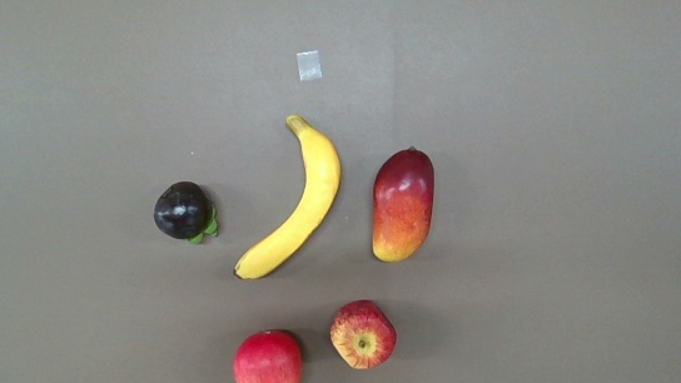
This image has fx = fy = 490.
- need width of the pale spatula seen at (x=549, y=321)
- I'd need a view that shows the pale spatula, and this one doesn't.
- Any idea how wide the apple seen at (x=362, y=334) is?
- 0.064 m
